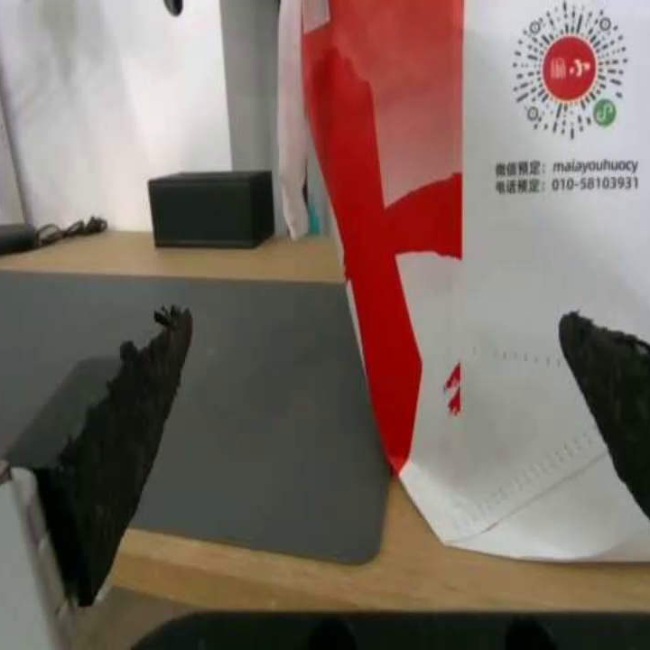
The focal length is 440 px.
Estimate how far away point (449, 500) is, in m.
0.248
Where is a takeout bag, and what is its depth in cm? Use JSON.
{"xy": [533, 161], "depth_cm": 20.6}
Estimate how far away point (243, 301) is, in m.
0.611
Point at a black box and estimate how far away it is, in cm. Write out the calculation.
Pixel: (218, 208)
Edge pixels: (150, 211), (272, 208)
Apparent span = √((272 - 150)² + (211 - 208)²) = 122 px
Real span ≈ 22.4 cm
Depth = focal length · real span / apparent span = 440 · 22.4 / 122 = 80.8 cm
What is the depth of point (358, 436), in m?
0.368
